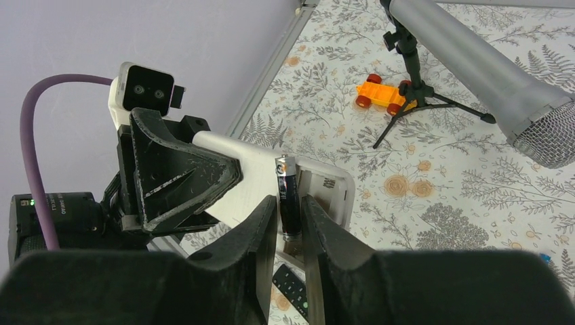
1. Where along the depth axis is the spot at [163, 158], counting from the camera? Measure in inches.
8.4 inches
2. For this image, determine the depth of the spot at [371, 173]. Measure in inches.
20.5 inches
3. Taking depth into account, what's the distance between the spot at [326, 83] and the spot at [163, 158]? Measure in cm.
48.6 centimeters
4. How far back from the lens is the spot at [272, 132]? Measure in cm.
66.0 centimeters
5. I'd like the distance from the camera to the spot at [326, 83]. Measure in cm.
63.4 centimeters
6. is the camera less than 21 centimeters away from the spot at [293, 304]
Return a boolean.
False
